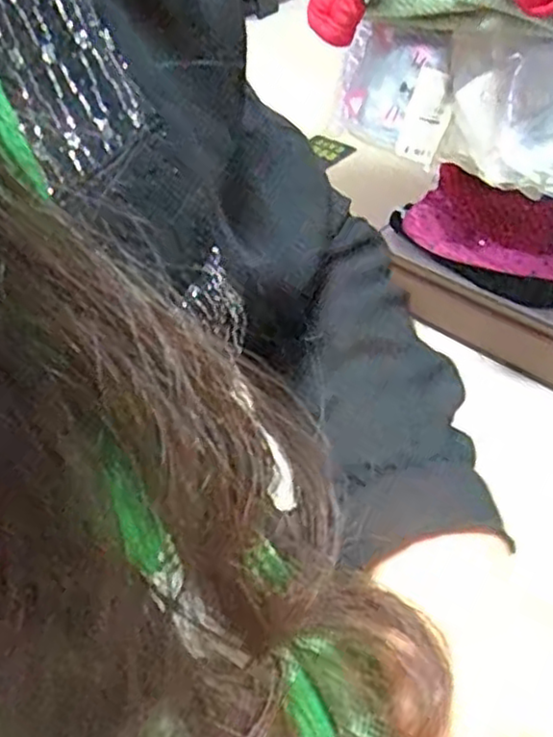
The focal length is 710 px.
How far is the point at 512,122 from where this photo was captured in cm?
73.0

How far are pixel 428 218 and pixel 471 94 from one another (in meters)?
0.34

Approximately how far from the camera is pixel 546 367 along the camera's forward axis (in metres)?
1.06

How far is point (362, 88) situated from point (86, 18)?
2.480 ft

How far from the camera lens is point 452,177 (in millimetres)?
1182

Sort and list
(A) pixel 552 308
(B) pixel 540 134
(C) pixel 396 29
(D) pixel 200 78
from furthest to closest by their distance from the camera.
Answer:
(A) pixel 552 308
(C) pixel 396 29
(B) pixel 540 134
(D) pixel 200 78

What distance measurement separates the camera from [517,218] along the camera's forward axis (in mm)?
1108

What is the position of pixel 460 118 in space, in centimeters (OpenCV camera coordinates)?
(22.5, -30.6, 83.5)

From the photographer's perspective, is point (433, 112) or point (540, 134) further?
point (433, 112)

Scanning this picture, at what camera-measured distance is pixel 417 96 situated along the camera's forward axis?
2.741 ft

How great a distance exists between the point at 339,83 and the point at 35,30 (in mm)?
787

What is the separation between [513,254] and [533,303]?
0.08 m

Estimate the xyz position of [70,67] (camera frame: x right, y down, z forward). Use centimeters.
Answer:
(-4.8, -7.0, 16.3)

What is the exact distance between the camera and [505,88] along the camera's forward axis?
729 mm

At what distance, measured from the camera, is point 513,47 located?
2.352ft

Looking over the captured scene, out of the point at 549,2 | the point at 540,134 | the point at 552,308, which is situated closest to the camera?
the point at 549,2

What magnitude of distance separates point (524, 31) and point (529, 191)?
0.17m

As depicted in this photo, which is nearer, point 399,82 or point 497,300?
point 399,82

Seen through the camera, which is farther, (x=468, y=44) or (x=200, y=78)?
(x=468, y=44)

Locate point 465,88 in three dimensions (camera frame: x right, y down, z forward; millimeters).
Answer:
(223, -331, 803)

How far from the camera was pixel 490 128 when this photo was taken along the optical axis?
0.77 metres

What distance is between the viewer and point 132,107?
169mm

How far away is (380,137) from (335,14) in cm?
19.3
